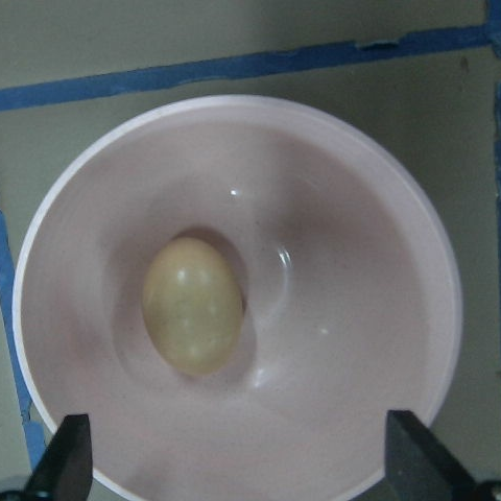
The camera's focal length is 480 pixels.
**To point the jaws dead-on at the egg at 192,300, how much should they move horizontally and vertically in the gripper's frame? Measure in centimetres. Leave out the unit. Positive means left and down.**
[1.4, -3.4]

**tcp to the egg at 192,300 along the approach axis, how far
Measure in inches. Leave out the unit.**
1.5

